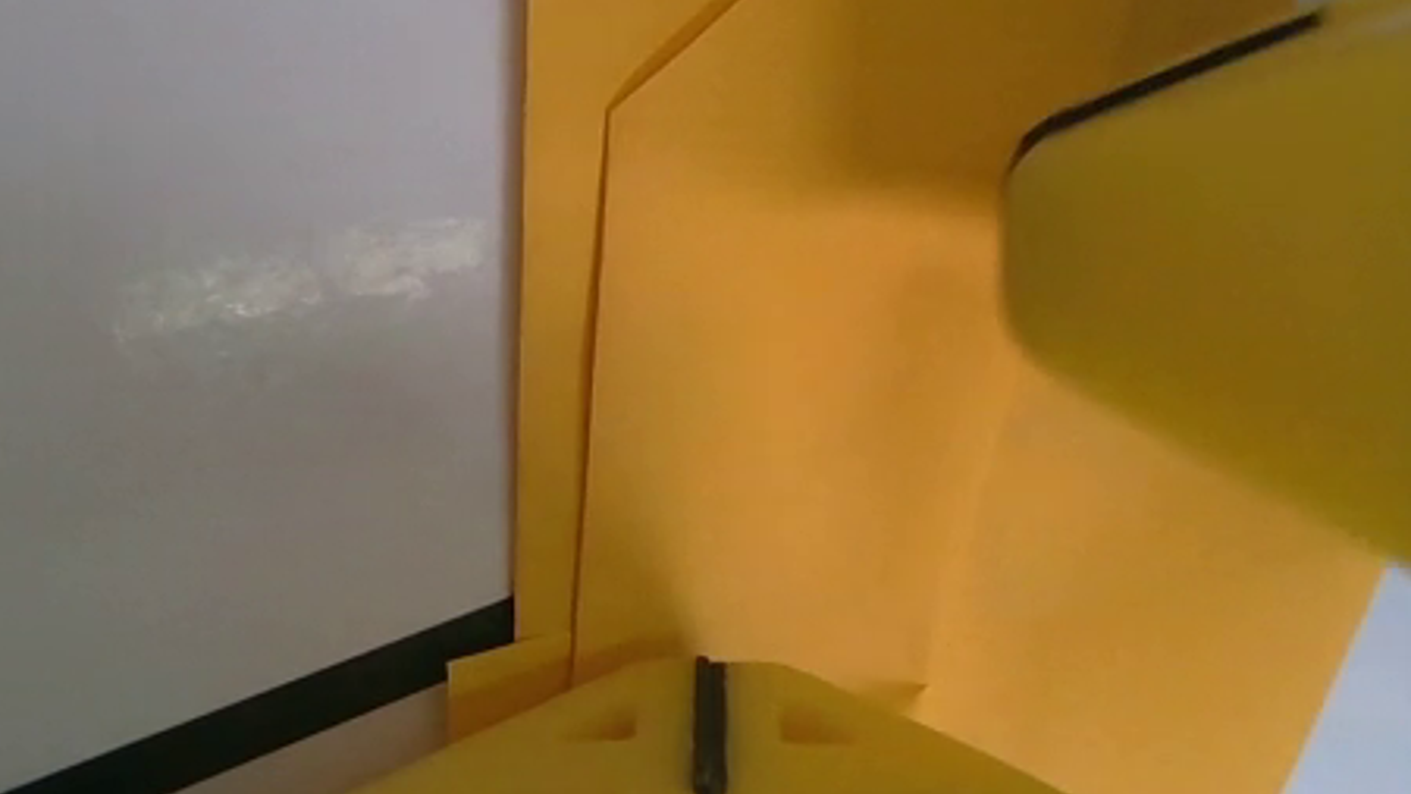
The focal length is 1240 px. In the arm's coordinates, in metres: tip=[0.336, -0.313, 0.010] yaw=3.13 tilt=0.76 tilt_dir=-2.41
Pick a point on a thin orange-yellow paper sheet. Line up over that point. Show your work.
Thin orange-yellow paper sheet: pixel (838, 484)
Where the gripper would land: (684, 714)
Error right in the picture ≈ 0.015 m
Error up in the picture ≈ 0.017 m
Picture right, in the arm's axes = (cos(yaw), sin(yaw)) = (cos(3.13), sin(3.13)) = (-1.000, 0.012)
Picture up, in the arm's axes = (-sin(yaw), cos(yaw)) = (-0.012, -1.000)
Move = error right × picture right + error up × picture up = 0.015 × (-1.000, 0.012) + 0.017 × (-0.012, -1.000) = (-0.015, -0.017) m
Goal = tip + move = (0.336, -0.313) + (-0.015, -0.017) = (0.321, -0.330) m
Length of the move = √((-0.015)² + (-0.017)²) = 0.023 m
Lined up to begin with (within 0.02 m)? 0.023 ≥ 0.02, so no
